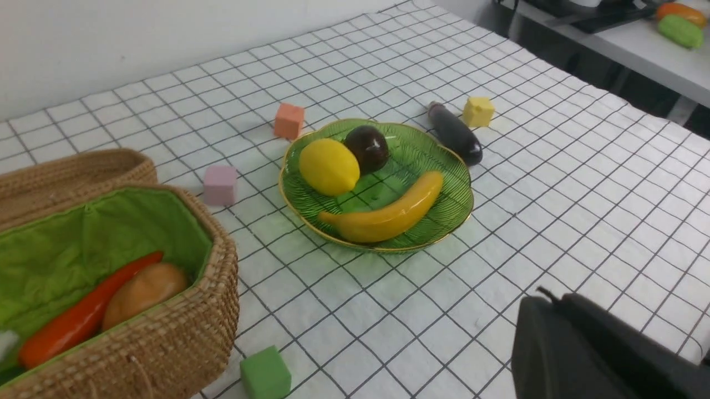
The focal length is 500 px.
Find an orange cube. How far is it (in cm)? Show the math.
Position in the image: (289, 114)
Endpoints: (284, 138), (293, 105)
Size in pixels = √((293 - 284)² + (138 - 105)²) = 34 px
True size ≈ 5.0 cm
Depth = focal length × true size / size in pixels = 500 × 5.0 / 34 = 73.5 cm
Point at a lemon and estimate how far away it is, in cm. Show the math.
Position in the image: (329, 167)
Endpoints: (307, 145), (352, 189)
Size in pixels = √((352 - 307)² + (189 - 145)²) = 63 px
True size ≈ 8.1 cm
Depth = focal length × true size / size in pixels = 500 × 8.1 / 63 = 64.3 cm
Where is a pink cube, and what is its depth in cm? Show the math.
Position in the image: (220, 175)
Endpoints: (219, 205), (221, 165)
Size in pixels = √((221 - 219)² + (205 - 165)²) = 40 px
True size ≈ 5.1 cm
Depth = focal length × true size / size in pixels = 500 × 5.1 / 40 = 63.8 cm
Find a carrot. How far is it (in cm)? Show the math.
Position in the image: (75, 326)
Endpoints: (83, 297), (101, 321)
Size in pixels = √((101 - 83)² + (321 - 297)²) = 30 px
True size ≈ 2.7 cm
Depth = focal length × true size / size in pixels = 500 × 2.7 / 30 = 45.0 cm
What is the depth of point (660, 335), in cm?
57.2
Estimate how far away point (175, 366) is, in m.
0.407
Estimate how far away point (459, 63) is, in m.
1.023
